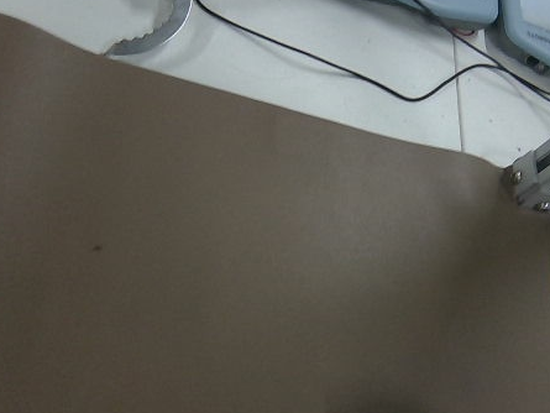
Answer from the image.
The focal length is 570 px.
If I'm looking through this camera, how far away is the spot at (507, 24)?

approx. 23.8 in

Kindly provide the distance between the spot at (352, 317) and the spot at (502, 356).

approx. 3.7 in

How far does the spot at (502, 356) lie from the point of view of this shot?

approx. 12.5 in

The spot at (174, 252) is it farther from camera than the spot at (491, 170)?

no

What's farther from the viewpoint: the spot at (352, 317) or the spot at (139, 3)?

the spot at (139, 3)

